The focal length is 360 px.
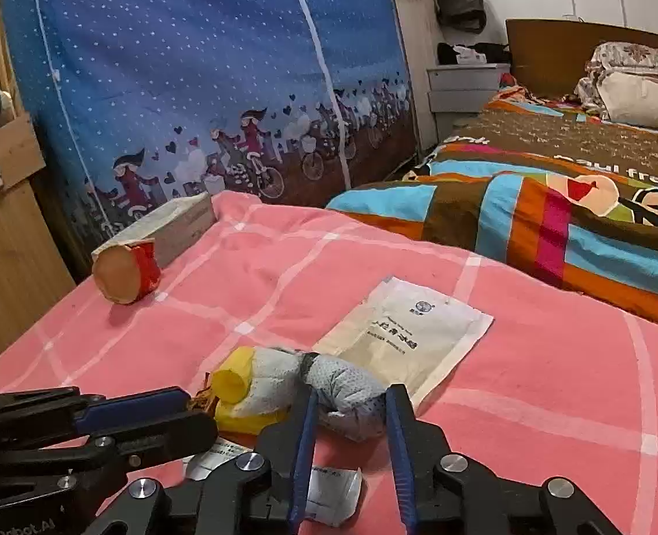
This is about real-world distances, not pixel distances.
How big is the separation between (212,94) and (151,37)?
0.747 feet

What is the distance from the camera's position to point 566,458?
9.6 centimetres

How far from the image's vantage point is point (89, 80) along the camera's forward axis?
563mm

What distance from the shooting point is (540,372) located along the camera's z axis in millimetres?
131

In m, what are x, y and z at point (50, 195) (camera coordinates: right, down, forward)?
(-0.765, -0.220, 0.745)

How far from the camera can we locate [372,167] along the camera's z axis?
137.7 centimetres

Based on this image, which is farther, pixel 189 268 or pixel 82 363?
pixel 189 268

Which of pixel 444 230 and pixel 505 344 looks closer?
pixel 505 344

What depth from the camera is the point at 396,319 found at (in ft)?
0.553

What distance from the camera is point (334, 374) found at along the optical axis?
0.386ft

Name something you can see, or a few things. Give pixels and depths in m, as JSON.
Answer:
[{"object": "grey wad", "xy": [349, 390], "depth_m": 0.112}]

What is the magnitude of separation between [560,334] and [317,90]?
109.2 centimetres

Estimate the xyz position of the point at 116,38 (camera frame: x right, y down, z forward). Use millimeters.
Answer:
(-474, -523, 567)

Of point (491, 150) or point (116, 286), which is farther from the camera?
point (491, 150)

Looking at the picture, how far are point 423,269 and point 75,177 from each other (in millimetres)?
798

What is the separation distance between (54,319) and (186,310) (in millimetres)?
210

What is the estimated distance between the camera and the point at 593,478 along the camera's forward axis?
85mm

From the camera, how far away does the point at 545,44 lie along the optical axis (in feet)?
5.032
